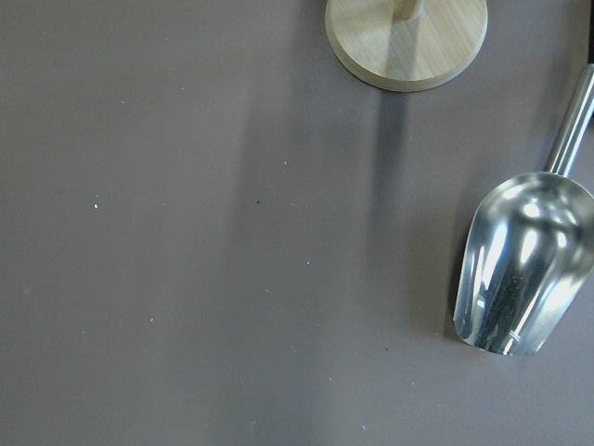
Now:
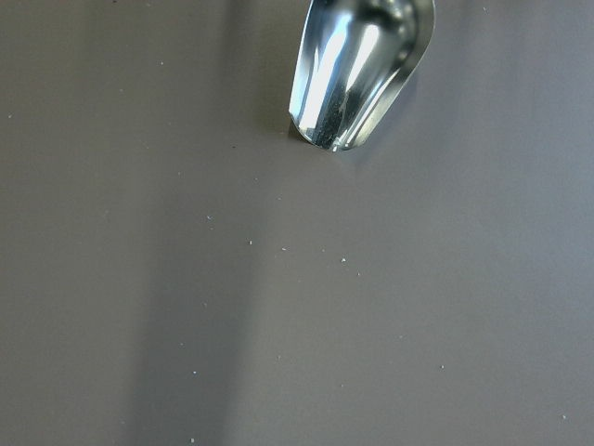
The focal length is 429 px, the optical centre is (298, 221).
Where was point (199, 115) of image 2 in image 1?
[348, 314]
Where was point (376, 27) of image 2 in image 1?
[537, 232]
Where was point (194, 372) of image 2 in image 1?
out of view
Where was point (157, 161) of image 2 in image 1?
[305, 363]
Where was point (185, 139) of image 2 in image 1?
[334, 340]
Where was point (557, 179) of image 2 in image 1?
out of view
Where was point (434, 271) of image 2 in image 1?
out of view
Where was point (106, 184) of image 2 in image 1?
[251, 389]
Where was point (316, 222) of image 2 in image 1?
[481, 432]
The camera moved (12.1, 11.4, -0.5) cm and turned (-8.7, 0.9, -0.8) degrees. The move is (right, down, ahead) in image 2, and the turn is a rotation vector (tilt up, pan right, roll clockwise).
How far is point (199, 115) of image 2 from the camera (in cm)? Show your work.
In image 1: (348, 314)
Lens distortion: small
Corrected for the turn = (348, 314) rotated by (8.7, -0.9, 0.8) degrees = (339, 248)
Disparity in x = 339 − 199 = 140 px
Pixels from centre = 339 − 298 = 41 px
Depth = (focal length × move right − pixels from centre × move ahead) / disparity = (429 × 12.1 − 41 × (-0.5)) / 140 = (5190.9 − (-20.5)) / 140 = 5211.4 / 140 = 37.2 cm
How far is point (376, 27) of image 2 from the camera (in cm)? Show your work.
In image 1: (537, 232)
Lens distortion: small
Corrected for the turn = (537, 232) rotated by (8.7, -0.9, 0.8) degrees = (530, 170)
Disparity in x = 530 − 376 = 154 px
Pixels from centre = 530 − 298 = 232 px
Depth = (focal length × move right − pixels from centre × move ahead) / disparity = (429 × 12.1 − 232 × (-0.5)) / 154 = (5190.9 − (-116)) / 154 = 5306.9 / 154 = 34.5 cm
